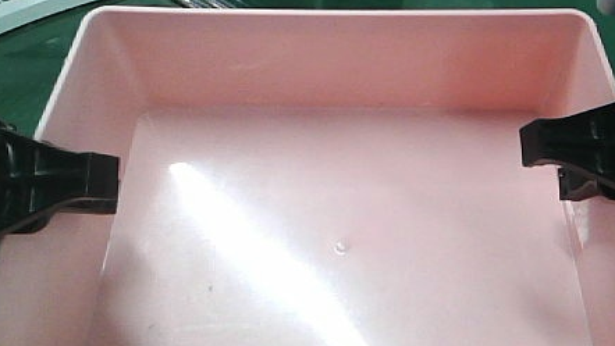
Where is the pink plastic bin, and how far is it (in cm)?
(322, 213), 45.7 cm
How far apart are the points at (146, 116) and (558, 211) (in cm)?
30.0
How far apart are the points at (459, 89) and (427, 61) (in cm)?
3.9
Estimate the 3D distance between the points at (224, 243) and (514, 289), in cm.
18.7
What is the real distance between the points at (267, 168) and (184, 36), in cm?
10.6
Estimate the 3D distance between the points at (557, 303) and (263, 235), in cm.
19.1
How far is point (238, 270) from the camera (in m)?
0.43
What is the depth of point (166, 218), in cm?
45.2
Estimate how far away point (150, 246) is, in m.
0.44
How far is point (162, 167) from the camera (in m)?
0.47
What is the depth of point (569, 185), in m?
0.41
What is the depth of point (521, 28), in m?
0.45
